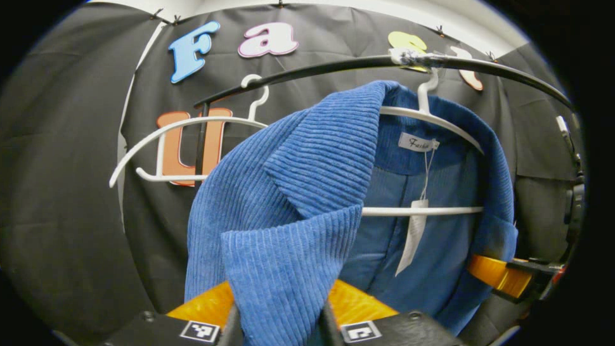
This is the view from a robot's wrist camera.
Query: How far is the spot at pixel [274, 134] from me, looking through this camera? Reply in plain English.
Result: Seen from the camera, the spot at pixel [274, 134] lies at a depth of 12.2 cm.
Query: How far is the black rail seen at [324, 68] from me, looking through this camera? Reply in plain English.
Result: Seen from the camera, the black rail seen at [324, 68] lies at a depth of 21.4 cm.
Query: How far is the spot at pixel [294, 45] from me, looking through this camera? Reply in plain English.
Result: Seen from the camera, the spot at pixel [294, 45] lies at a depth of 59.4 cm.
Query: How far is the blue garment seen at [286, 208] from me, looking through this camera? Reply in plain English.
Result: Seen from the camera, the blue garment seen at [286, 208] lies at a depth of 11.4 cm.
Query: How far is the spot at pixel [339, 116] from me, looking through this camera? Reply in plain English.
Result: Seen from the camera, the spot at pixel [339, 116] lies at a depth of 11.3 cm.
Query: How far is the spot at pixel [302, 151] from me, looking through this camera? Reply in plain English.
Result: Seen from the camera, the spot at pixel [302, 151] lies at a depth of 11.3 cm.
